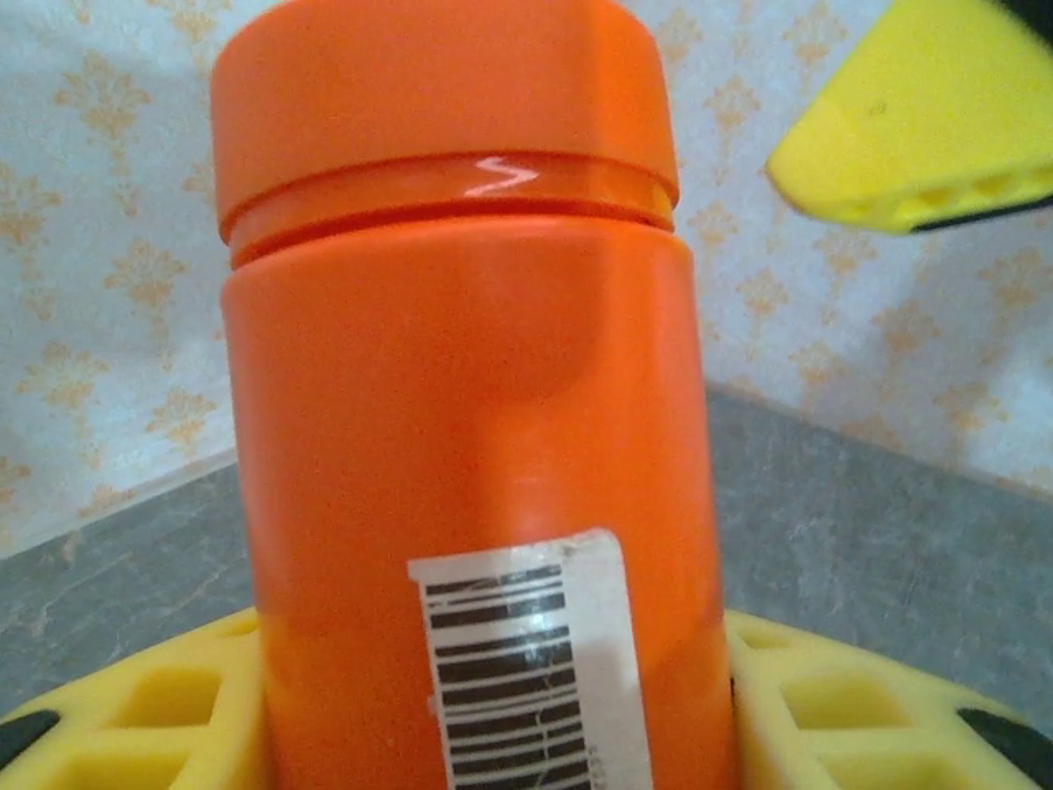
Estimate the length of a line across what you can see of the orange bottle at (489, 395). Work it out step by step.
Real size: about 4.4 cm
Endpoints: (236, 418), (701, 377)
Size in the image = sqrt((701 - 236)^2 + (418 - 377)^2) = 467 px
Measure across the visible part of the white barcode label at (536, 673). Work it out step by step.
Real size: about 1.7 cm
Endpoints: (435, 691), (636, 656)
Size in the image = sqrt((636 - 435)^2 + (691 - 656)^2) = 204 px
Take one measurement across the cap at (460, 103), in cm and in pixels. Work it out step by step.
Real size: about 4.3 cm
Endpoints: (212, 122), (664, 89)
Size in the image = sqrt((664 - 212)^2 + (122 - 89)^2) = 453 px
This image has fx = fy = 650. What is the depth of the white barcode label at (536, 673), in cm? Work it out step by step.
Distance from the camera = focal length * real size / size in the image = 650 * 1.7 / 204 = 5.4 cm
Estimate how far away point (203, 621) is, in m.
0.396
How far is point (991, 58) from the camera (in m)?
0.129
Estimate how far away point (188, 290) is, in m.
0.522
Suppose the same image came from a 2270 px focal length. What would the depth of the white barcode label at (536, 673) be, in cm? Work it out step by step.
Distance from the camera = focal length * real size / size in the image = 2270 * 1.7 / 204 = 18.9 cm
